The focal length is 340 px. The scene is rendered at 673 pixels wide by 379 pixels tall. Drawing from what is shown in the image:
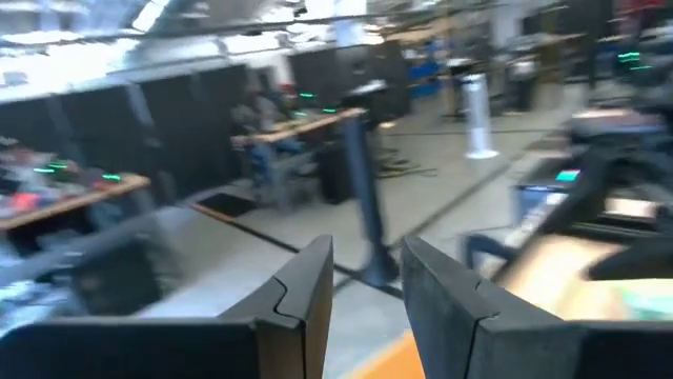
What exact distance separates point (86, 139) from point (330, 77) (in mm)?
2633

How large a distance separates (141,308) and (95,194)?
87.3 centimetres

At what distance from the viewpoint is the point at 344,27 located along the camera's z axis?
4539mm

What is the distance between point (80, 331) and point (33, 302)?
3323 mm

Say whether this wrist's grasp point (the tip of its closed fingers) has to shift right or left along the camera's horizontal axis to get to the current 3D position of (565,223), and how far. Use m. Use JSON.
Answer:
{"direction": "right", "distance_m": 0.170}

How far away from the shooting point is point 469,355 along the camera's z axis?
2.48 inches

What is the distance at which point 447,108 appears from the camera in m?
5.200

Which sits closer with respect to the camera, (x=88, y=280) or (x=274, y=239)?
(x=88, y=280)

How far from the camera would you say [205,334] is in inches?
1.38

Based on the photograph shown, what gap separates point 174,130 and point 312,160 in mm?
1752

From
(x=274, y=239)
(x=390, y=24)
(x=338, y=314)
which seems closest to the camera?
(x=338, y=314)

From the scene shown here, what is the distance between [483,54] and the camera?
4693 millimetres

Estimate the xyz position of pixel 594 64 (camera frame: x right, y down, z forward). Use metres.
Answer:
(2.973, -1.483, 3.915)

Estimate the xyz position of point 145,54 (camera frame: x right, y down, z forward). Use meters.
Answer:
(-2.145, -1.536, 3.754)

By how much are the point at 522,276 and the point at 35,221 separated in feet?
10.598

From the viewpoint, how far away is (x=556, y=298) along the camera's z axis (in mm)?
463

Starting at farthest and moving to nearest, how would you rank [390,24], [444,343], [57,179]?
1. [390,24]
2. [57,179]
3. [444,343]

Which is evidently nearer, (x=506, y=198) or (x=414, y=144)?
(x=506, y=198)

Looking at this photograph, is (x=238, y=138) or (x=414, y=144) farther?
(x=414, y=144)

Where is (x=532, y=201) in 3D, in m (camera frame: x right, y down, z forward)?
(0.862, 0.040, 1.507)

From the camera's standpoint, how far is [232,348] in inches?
1.39

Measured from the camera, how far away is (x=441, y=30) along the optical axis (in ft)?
15.579

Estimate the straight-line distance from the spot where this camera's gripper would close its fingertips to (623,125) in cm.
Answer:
159.1

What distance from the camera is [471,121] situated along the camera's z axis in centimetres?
369.4

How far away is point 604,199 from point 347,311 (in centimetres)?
179.9

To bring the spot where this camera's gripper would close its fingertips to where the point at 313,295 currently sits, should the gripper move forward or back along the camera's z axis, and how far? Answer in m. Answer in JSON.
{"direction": "back", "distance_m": 0.042}

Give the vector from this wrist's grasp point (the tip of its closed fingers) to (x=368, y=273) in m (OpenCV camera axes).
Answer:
(0.171, 0.469, 1.960)
